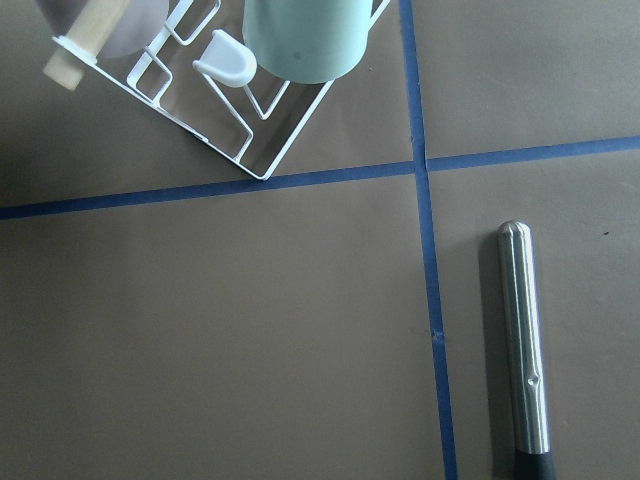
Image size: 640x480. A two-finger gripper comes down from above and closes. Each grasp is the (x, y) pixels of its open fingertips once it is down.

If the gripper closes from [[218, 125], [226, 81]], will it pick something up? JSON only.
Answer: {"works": true}

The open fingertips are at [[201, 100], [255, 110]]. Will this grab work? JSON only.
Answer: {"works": true}

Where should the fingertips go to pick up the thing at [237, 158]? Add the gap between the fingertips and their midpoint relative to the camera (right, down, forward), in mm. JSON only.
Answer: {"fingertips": [[215, 124], [247, 118]], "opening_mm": 20, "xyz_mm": [-54, -73, 281]}

